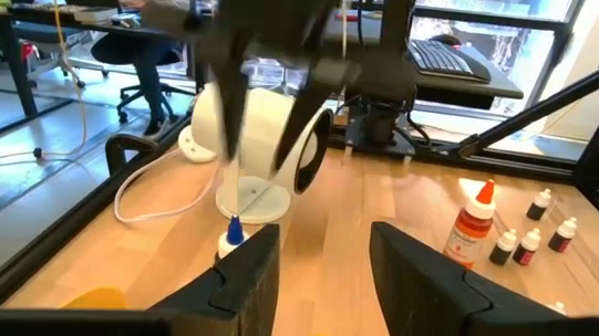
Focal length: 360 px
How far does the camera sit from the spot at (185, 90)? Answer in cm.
~303cm
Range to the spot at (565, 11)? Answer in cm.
~306cm
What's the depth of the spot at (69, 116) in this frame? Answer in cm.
~269cm
